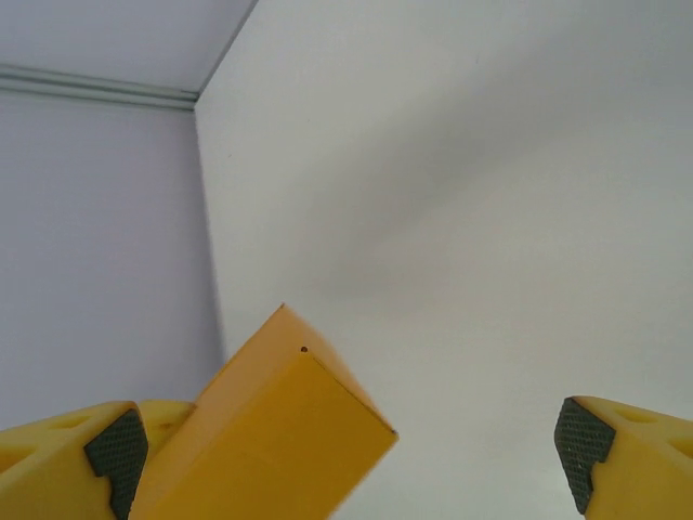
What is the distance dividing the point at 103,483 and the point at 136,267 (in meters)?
0.695

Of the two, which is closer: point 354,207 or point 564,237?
point 564,237

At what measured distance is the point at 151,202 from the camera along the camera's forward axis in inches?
28.96

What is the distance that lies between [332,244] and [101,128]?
20.49 inches

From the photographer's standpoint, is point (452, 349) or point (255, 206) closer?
point (452, 349)

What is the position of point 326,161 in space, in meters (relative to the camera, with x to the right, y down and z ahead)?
(-0.024, -0.103, 0.447)

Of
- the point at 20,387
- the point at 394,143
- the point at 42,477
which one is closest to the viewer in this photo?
the point at 42,477

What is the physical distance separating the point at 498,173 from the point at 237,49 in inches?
19.77

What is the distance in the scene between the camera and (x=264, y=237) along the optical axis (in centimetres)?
59.4

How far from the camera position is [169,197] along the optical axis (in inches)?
29.77

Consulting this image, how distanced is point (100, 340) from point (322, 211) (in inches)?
17.69

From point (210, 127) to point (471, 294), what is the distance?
618 millimetres

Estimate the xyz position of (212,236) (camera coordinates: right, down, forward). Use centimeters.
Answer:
(-25.5, -4.2, 79.1)

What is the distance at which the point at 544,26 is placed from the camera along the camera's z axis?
9.59 inches

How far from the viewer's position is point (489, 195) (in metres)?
0.284

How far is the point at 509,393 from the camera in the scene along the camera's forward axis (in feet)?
0.928

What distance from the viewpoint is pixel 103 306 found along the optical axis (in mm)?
670

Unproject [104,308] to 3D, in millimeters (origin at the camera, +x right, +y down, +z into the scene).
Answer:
(-390, 78, 670)

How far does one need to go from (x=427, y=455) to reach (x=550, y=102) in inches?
11.17

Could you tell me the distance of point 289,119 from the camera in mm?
508

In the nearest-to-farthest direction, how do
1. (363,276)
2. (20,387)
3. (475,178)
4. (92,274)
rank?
(475,178) < (363,276) < (20,387) < (92,274)

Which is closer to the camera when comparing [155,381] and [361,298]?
[361,298]

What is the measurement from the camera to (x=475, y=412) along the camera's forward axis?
0.308 meters
